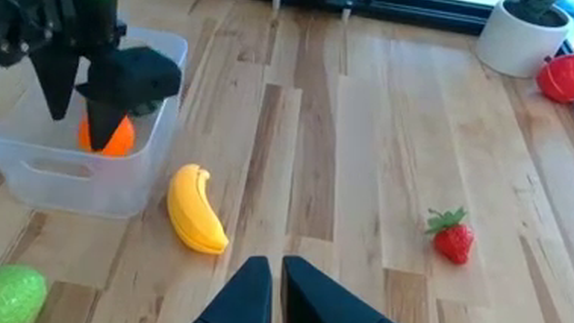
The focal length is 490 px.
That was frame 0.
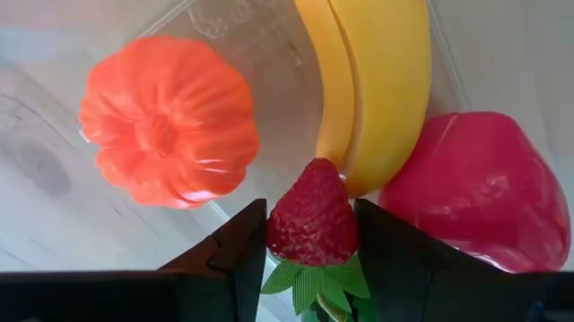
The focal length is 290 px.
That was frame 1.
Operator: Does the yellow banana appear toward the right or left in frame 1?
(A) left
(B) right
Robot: B
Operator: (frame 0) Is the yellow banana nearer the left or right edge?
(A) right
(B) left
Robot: B
